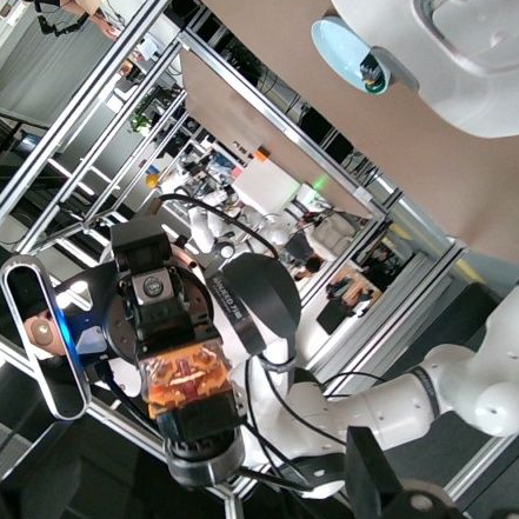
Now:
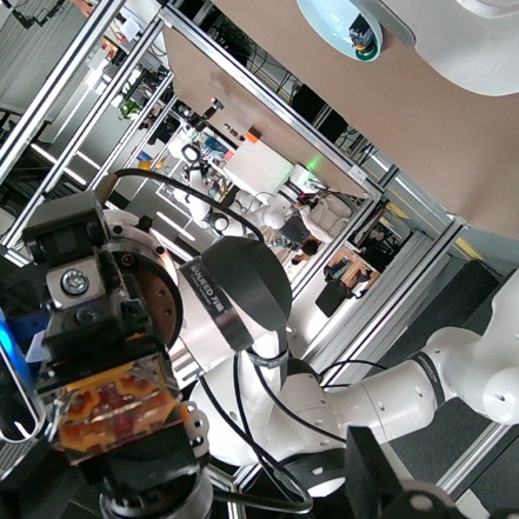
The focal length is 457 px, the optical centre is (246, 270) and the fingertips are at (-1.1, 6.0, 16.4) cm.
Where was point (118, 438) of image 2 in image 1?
[187, 397]
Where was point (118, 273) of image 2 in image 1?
[180, 282]
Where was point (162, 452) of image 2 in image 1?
[218, 410]
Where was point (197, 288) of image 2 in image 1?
[218, 298]
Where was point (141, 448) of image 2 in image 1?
[203, 406]
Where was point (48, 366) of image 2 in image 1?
[140, 343]
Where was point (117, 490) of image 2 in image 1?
[181, 436]
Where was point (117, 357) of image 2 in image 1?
[190, 339]
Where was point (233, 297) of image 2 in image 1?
[250, 306]
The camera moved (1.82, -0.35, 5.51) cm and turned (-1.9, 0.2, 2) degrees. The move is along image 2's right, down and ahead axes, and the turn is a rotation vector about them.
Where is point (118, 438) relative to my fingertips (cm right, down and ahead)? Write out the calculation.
Match in image 1: (187, 397)
Lens distortion: small
Corrected for the turn = (187, 397) rotated by (1.9, -0.2, -2) degrees = (190, 383)
Disparity in x = 190 - 118 = 72 px
Pixels from centre = 190 - 246 = -56 px
Depth = (focal length · move right - pixels from centre · move ahead) / disparity = (457 · 1.82 - (-56) · 5.51) / 72 = (831.74 - (-308.56)) / 72 = 1140.3 / 72 = 15.8 cm
Right of the camera = (x - centre x) · depth / focal length = (118 - 246) · 15.8 / 457 = -4.4 cm
Down from the camera = (y - centre y) · depth / focal length = (438 - 270) · 15.8 / 457 = 5.8 cm
Offset = (right, down, depth) - fingertips = (-4.4, 5.8, 15.8) - (-1.1, 6.0, 16.4) = (-3.3, -0.2, -0.6) cm
Would the fingertips close on that exact spot? maybe
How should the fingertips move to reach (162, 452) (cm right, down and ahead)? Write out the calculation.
Match in image 1: (218, 410)
Lens distortion: small
Corrected for the turn = (218, 410) rotated by (1.9, -0.2, -2) degrees = (221, 395)
Disparity in x = 221 - 162 = 59 px
Pixels from centre = 221 - 246 = -25 px
Depth = (focal length · move right - pixels from centre · move ahead) / disparity = (457 · 1.82 - (-25) · 5.51) / 59 = (831.74 - (-137.75)) / 59 = 969.49 / 59 = 16.4 cm
Right of the camera = (x - centre x) · depth / focal length = (162 - 246) · 16.4 / 457 = -3.0 cm
Down from the camera = (y - centre y) · depth / focal length = (452 - 270) · 16.4 / 457 = 6.5 cm
Offset = (right, down, depth) - fingertips = (-3.0, 6.5, 16.4) - (-1.1, 6.0, 16.4) = (-1.9, 0.5, 0.0) cm
Would the fingertips close on that exact spot? yes
